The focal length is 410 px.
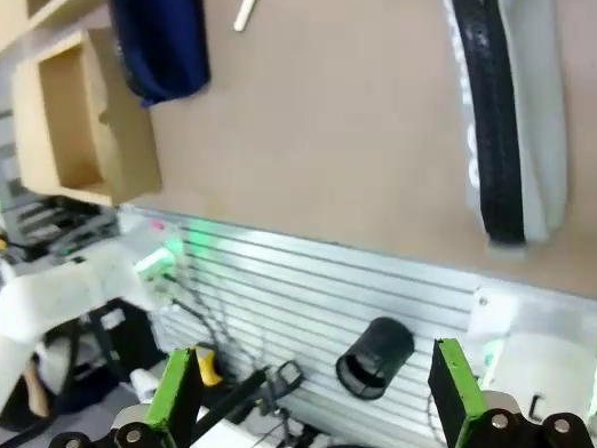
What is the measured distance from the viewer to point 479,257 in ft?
1.126

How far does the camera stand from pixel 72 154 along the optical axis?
62.6 cm

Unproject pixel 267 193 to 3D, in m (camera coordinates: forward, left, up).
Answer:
(0.468, 0.035, 0.034)

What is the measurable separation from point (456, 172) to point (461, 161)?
10mm

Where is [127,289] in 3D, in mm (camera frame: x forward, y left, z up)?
(819, 360, -135)

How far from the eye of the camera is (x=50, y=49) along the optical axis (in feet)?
1.650

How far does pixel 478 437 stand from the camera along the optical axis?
3.22 inches

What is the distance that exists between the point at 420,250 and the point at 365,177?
0.086 m

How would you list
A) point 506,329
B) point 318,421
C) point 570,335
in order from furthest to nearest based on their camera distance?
point 318,421 → point 506,329 → point 570,335

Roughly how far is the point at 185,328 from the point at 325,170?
27.27 inches

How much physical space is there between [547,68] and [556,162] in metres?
0.065

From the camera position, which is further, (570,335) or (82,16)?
(82,16)

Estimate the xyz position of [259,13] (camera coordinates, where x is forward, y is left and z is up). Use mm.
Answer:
(389, 39, 217)

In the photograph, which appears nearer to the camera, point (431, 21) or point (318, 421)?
point (431, 21)

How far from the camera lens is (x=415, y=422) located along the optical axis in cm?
63.7

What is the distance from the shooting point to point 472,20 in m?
0.199

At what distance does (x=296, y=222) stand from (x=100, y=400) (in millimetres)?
2875

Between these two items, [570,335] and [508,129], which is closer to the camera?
[508,129]

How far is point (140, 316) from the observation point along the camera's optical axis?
215.0 centimetres

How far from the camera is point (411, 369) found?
0.607 metres

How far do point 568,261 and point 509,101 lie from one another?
0.167 m

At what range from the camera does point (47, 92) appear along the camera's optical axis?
582 mm

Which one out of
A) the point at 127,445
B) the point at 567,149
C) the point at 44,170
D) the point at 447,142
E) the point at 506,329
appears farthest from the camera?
the point at 44,170
